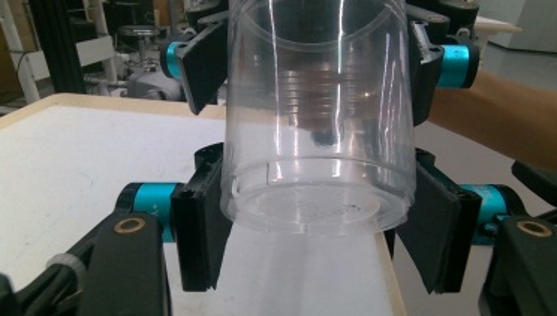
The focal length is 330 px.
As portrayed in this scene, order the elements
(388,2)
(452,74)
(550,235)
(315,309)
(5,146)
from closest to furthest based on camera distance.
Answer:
(550,235) → (388,2) → (452,74) → (315,309) → (5,146)

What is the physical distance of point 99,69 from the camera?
2.641m

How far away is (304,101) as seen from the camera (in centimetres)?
8.2

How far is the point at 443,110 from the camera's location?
0.282m

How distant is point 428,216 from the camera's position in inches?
3.43

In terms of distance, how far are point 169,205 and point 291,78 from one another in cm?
4.5

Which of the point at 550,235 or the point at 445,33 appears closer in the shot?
the point at 550,235

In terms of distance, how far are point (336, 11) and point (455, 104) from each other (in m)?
0.236

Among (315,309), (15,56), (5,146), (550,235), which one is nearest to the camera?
(550,235)

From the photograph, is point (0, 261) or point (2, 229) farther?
point (2, 229)

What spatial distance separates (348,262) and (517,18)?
586.8 centimetres

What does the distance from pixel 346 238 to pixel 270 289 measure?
9.6 centimetres

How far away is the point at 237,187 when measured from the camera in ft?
0.285

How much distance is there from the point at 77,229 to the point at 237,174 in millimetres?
279

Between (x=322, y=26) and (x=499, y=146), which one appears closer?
(x=322, y=26)

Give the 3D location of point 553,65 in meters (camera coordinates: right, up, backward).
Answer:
(3.898, 1.317, -4.561)

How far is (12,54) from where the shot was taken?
1796mm

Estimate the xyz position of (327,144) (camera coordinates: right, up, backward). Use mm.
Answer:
(12, 3, -80)

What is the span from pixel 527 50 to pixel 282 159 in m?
6.283

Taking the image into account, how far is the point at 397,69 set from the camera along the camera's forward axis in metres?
0.087

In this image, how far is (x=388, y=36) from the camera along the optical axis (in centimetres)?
8.8

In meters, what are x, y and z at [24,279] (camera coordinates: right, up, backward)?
(-0.193, -0.092, -0.246)

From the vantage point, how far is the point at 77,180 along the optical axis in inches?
14.41
